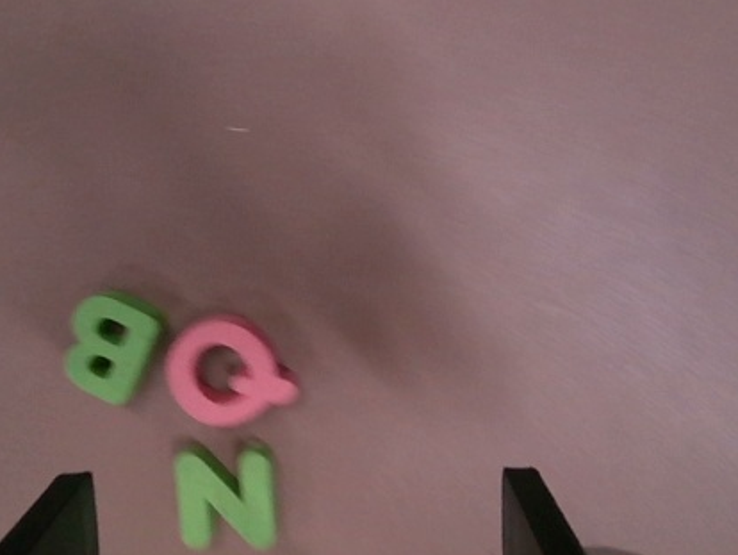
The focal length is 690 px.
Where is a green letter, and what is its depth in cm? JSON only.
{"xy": [243, 500], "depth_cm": 21.3}
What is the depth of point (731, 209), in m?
0.20
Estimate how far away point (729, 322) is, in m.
0.20
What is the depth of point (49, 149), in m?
0.21
